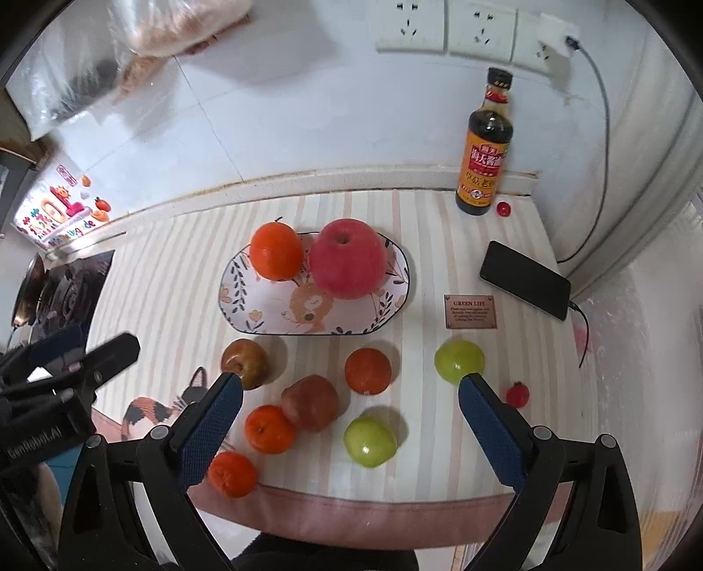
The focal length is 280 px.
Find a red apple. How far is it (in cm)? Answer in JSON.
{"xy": [347, 254], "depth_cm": 30.4}
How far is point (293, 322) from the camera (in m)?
0.358
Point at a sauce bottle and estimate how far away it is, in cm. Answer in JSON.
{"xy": [489, 135], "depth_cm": 26.9}
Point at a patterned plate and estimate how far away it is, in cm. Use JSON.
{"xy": [255, 304], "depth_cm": 38.1}
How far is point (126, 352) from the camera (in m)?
0.108
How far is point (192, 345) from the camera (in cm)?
37.9
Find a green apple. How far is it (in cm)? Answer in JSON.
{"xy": [369, 442], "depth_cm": 25.7}
